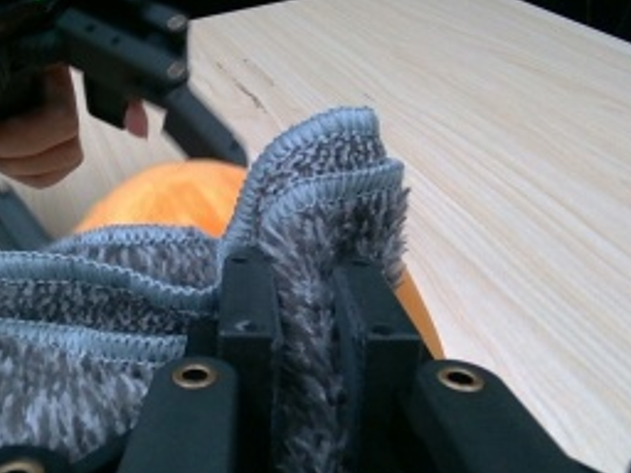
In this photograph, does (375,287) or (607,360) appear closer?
(375,287)

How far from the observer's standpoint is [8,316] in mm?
90

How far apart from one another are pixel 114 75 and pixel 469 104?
1.009 ft

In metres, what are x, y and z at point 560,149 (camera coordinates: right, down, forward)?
(0.160, -0.058, 0.382)

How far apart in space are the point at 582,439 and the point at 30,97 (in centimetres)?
26.7

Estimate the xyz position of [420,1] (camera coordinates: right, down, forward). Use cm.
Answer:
(10.7, -24.7, 58.9)

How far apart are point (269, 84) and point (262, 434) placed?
1.305ft

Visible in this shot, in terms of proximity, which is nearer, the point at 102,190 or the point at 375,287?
the point at 375,287

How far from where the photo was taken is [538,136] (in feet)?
1.29

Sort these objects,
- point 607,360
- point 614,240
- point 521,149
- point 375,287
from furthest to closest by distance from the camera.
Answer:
1. point 521,149
2. point 614,240
3. point 607,360
4. point 375,287

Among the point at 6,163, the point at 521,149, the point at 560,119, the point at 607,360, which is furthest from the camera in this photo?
the point at 560,119

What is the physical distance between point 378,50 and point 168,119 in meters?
0.35

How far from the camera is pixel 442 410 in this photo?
0.212 feet

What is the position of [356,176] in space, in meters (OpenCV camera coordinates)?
(0.007, -0.012, 0.107)

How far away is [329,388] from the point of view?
0.279 ft

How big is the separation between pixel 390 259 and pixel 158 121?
31.9cm

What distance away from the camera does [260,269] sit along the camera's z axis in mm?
92

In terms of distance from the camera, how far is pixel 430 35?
52.2 centimetres

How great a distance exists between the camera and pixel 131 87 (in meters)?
0.18

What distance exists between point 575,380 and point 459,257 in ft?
0.27

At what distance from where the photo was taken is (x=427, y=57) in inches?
19.12

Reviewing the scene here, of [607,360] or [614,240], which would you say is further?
[614,240]

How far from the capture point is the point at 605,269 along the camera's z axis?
297 millimetres
